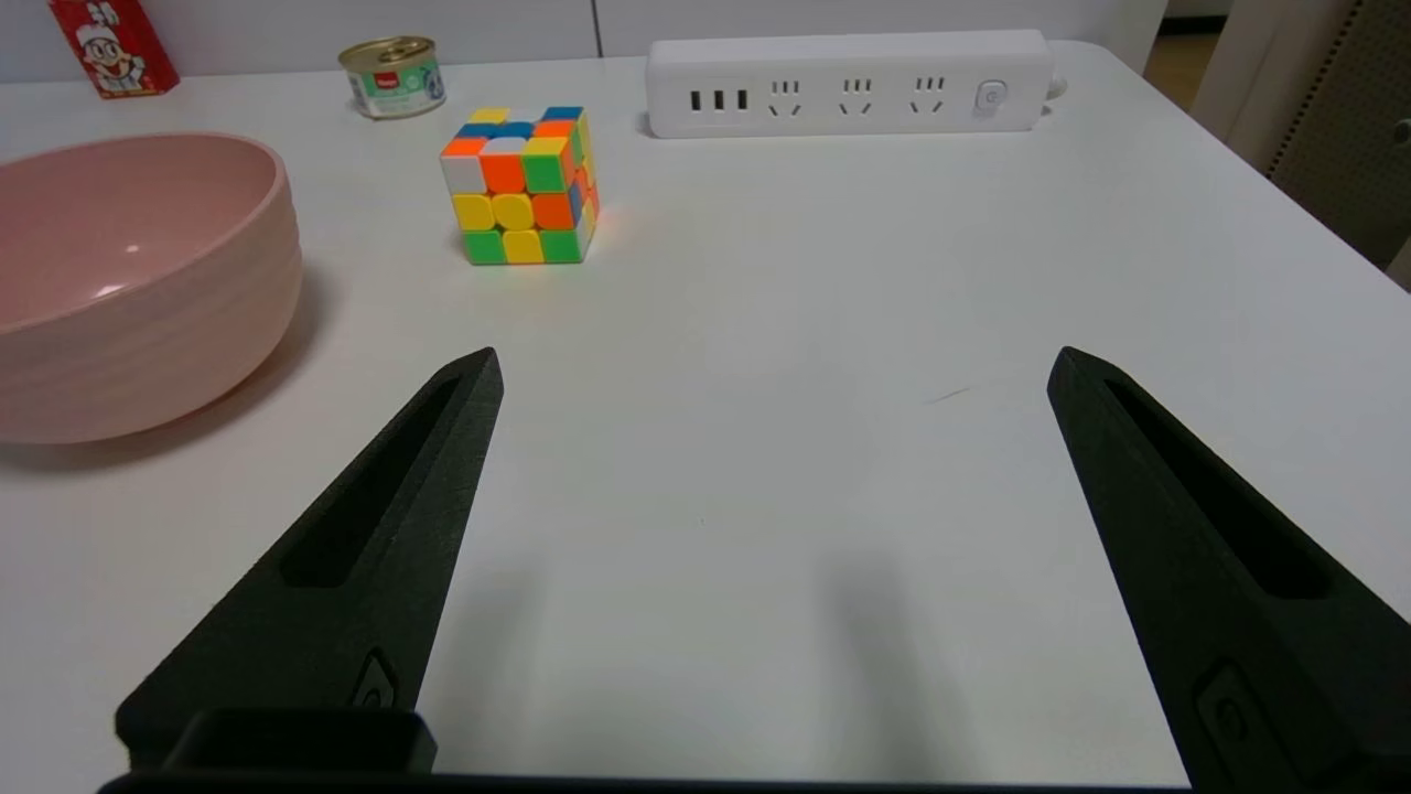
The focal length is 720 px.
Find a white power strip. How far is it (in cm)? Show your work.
Position in the image: (846, 85)
Endpoints: (645, 91), (1056, 79)
Size in pixels = √((1056 − 645)² + (91 − 79)²) = 411 px
True size ≈ 24.3 cm
Distance = focal length × true size / size in pixels = 720 × 24.3 / 411 = 42.6 cm
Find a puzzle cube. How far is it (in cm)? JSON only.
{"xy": [519, 182], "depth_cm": 32.0}
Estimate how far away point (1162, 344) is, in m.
0.286
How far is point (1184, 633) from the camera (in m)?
0.081
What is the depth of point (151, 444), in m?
0.270
